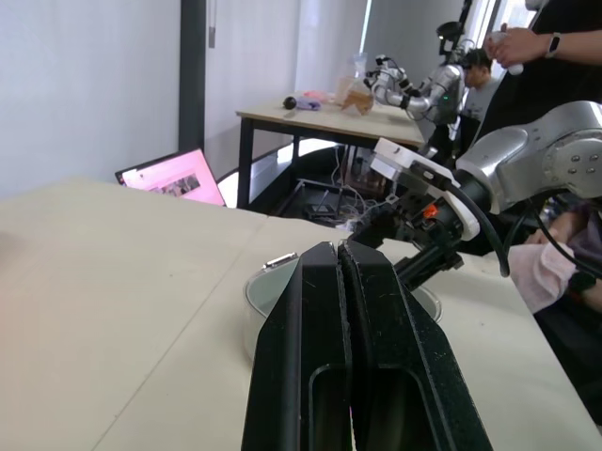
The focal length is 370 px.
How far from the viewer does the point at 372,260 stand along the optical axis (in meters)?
0.08

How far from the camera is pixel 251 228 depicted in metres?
0.59

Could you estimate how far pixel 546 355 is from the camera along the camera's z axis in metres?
0.40

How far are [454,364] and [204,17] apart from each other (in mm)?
1389

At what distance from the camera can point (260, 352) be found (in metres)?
0.06

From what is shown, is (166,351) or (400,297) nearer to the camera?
(400,297)

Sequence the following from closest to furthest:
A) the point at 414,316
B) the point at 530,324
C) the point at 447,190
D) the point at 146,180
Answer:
1. the point at 414,316
2. the point at 447,190
3. the point at 530,324
4. the point at 146,180

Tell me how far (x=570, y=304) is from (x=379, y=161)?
896 millimetres

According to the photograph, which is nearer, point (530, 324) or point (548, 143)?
point (548, 143)

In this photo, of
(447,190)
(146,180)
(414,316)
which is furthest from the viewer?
(146,180)

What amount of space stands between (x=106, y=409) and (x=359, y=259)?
29.3cm

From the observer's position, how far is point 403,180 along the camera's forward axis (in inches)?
11.30

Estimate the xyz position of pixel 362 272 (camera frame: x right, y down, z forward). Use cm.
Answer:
(1.2, 0.9, 7.3)

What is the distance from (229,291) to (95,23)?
0.77 meters

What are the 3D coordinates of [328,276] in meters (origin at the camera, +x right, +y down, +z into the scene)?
(0.005, 0.010, 0.074)

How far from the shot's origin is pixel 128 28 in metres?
0.92

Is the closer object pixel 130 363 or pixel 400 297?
pixel 400 297

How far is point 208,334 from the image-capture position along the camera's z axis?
1.198 feet

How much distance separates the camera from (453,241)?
0.925ft

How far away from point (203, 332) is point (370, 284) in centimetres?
33.0

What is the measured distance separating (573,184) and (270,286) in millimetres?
263

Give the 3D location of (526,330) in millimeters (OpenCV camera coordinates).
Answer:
(266, 126, 436)

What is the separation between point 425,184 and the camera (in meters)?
0.28
